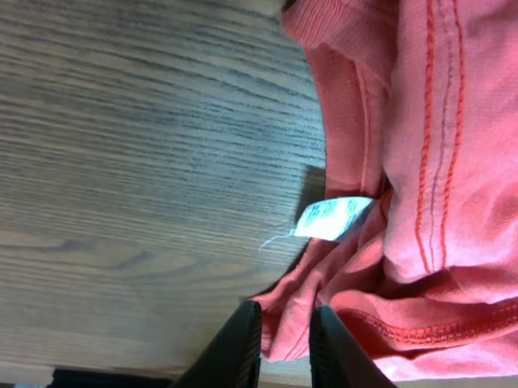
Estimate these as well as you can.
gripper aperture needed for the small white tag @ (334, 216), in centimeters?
2.9
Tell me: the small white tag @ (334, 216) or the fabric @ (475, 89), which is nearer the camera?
fabric
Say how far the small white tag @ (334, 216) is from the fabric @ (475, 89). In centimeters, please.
7.9
